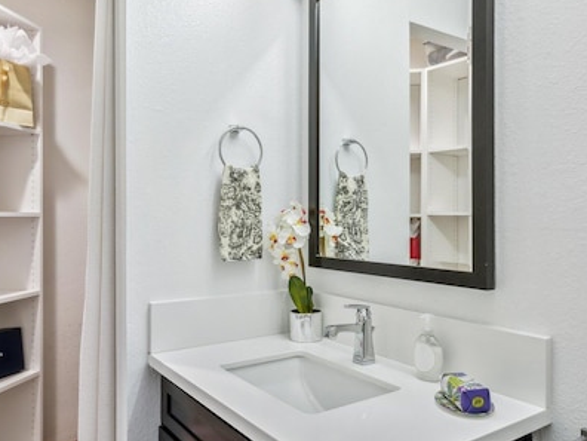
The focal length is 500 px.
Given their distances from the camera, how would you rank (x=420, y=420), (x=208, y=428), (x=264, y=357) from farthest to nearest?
(x=264, y=357) > (x=208, y=428) > (x=420, y=420)

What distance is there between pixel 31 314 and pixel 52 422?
2.13ft

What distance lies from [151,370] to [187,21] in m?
1.07

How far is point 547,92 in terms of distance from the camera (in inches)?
41.6

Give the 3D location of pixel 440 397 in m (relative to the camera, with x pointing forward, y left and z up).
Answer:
(1.07, -0.32, -0.38)

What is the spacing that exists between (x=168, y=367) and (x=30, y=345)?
1.34 metres

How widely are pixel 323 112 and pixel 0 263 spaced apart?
1707 millimetres

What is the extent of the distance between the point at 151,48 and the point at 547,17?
107 cm

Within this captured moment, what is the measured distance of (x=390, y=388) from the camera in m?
1.22

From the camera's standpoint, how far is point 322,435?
3.05 feet

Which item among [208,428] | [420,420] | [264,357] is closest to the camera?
[420,420]

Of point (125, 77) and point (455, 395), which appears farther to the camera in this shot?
point (125, 77)

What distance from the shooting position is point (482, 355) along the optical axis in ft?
3.80

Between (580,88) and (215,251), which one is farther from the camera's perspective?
(215,251)

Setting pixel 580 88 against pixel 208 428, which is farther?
pixel 208 428

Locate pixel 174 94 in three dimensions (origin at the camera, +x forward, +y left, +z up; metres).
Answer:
(1.55, 0.36, 0.38)

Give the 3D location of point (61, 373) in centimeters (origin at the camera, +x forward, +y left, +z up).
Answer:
(263, 119, -79)

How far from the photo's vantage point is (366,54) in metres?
1.53

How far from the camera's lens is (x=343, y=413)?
3.38 ft

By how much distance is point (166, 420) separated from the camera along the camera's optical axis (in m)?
1.47

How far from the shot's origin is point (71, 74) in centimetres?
266

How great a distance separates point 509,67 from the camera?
1.13 metres

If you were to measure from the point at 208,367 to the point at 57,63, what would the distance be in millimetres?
1992
